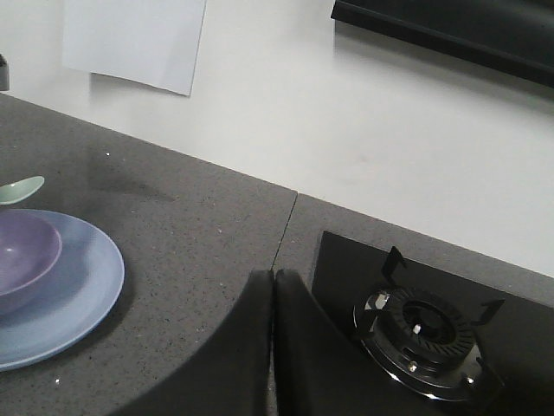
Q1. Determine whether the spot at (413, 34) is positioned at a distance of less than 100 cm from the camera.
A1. Yes.

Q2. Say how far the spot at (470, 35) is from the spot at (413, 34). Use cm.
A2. 7.1 cm.

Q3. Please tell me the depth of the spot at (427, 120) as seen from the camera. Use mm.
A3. 673 mm.

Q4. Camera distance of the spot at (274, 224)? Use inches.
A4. 26.4 in.

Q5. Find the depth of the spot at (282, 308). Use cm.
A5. 9.5 cm.

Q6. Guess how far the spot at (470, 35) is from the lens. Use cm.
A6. 56.0 cm.

